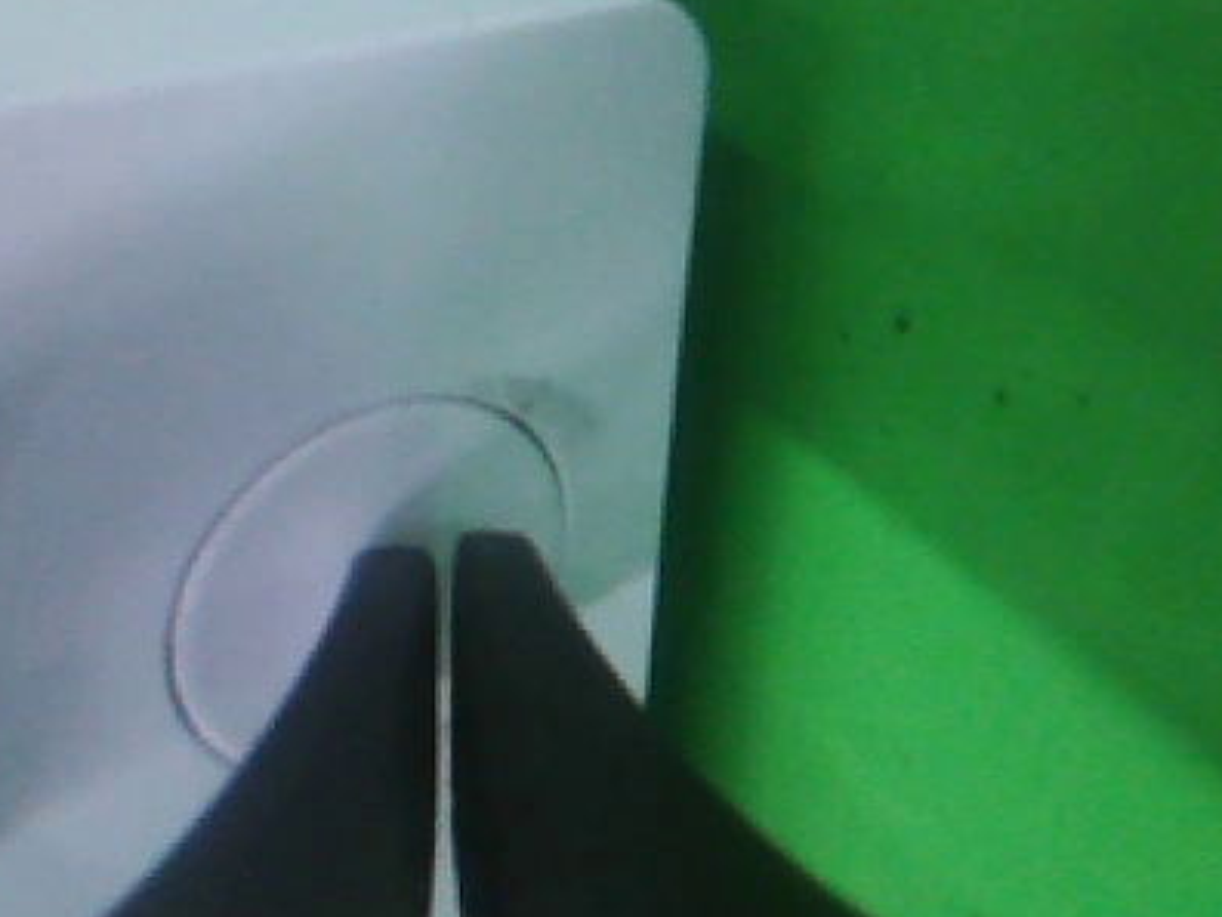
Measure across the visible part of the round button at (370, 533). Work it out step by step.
Physical size: about 3.2 cm
Edges: (172, 665), (527, 430)
Size in pixels = sqrt((527 - 172)^2 + (665 - 430)^2) = 426 px
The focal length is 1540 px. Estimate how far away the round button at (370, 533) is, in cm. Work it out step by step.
Depth = focal length * physical size / size in pixels = 1540 * 3.2 / 426 = 11.6 cm
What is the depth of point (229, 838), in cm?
7.6
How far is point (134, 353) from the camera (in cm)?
10.2
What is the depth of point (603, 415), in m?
0.13
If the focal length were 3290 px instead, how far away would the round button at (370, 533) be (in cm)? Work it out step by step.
Depth = focal length * physical size / size in pixels = 3290 * 3.2 / 426 = 24.7 cm
